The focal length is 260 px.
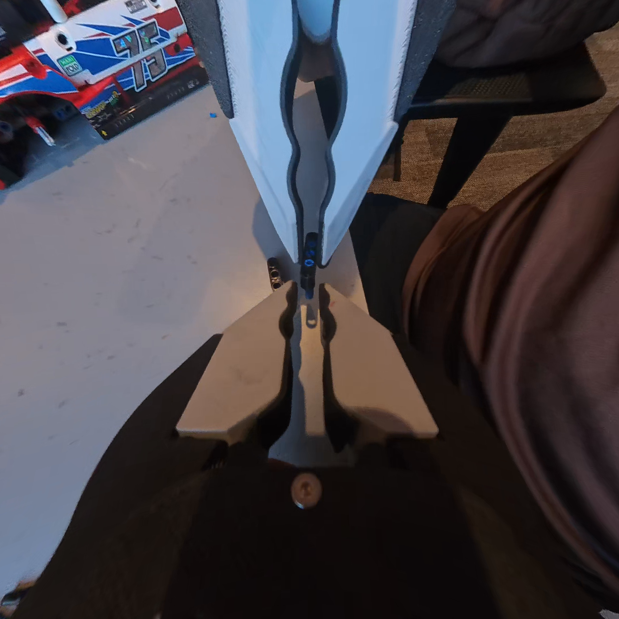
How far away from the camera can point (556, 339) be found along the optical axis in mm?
144

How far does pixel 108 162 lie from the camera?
19.1cm

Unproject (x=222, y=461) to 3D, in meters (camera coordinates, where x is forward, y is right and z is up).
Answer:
(0.062, -0.021, -0.036)

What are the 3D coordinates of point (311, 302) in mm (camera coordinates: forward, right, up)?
(171, 1, 4)

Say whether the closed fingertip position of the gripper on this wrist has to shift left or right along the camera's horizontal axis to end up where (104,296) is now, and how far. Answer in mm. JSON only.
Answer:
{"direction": "left", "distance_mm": 131}

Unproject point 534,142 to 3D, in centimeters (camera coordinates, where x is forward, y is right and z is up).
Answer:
(107.7, 93.2, 69.0)

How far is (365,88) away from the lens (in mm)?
92

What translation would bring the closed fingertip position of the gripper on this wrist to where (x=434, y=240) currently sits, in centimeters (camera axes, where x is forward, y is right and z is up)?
(13.1, 13.7, 6.0)

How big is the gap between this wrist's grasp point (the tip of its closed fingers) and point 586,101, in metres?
0.311

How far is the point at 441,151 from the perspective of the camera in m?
1.058

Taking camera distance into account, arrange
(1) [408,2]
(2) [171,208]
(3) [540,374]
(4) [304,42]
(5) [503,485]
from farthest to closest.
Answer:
(2) [171,208]
(3) [540,374]
(4) [304,42]
(1) [408,2]
(5) [503,485]

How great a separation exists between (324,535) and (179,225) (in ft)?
0.630

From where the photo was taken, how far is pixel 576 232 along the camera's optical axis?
14.7 cm

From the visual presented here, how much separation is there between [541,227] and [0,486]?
0.338 metres

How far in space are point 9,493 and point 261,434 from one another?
0.566 feet

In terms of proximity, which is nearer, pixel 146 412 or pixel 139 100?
pixel 146 412

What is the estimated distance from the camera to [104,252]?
17.4 cm

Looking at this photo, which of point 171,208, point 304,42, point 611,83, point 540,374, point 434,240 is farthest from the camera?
point 611,83

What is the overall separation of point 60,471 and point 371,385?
179 millimetres

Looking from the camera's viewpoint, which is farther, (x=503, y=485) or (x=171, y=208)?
(x=171, y=208)

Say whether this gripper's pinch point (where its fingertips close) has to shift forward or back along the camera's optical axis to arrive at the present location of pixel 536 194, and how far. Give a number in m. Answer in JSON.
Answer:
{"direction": "forward", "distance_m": 0.037}

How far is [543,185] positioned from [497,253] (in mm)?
59

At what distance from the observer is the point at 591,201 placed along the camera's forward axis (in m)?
0.145

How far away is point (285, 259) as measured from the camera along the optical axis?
17.9 centimetres

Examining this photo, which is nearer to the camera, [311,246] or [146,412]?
[146,412]

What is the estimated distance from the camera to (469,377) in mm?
182

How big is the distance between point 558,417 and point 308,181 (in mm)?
214
